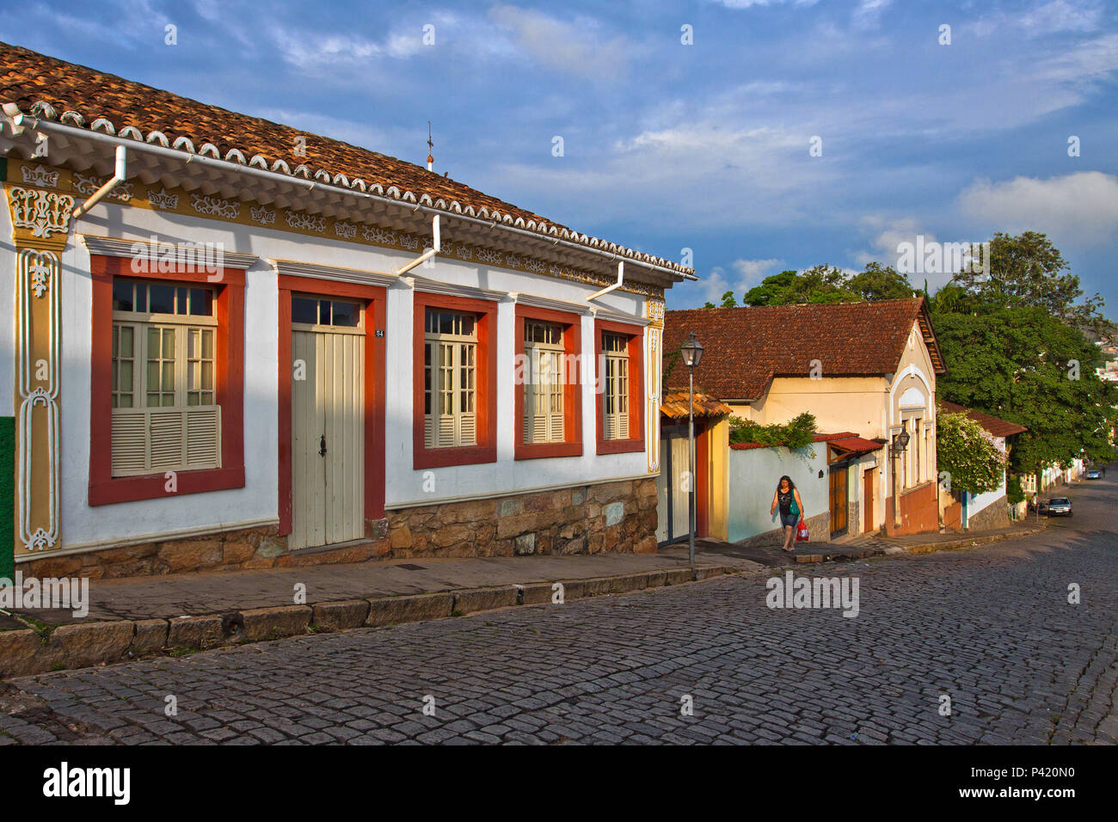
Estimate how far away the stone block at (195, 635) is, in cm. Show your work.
Edges: (168, 633), (224, 633)
Physical span ≈ 36.7 cm
Apparent span = 224 - 168 = 56 px
Focal length ≈ 860 px
Distance from the camera = focal length · physical span / apparent span = 860 · 36.7 / 56 = 563.6 cm
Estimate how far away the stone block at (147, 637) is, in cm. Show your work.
Edges: (133, 637), (167, 637)
Physical span ≈ 21.4 cm
Apparent span = 167 - 133 = 34 px
Distance from the camera = focal length · physical span / apparent span = 860 · 21.4 / 34 = 541.3 cm
